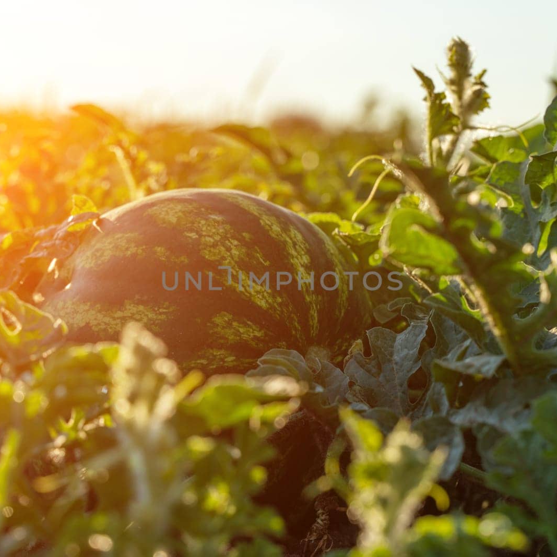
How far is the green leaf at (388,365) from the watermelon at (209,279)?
180 millimetres
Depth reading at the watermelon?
965 millimetres
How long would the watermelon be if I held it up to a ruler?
292 millimetres
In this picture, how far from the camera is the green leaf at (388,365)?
907 millimetres
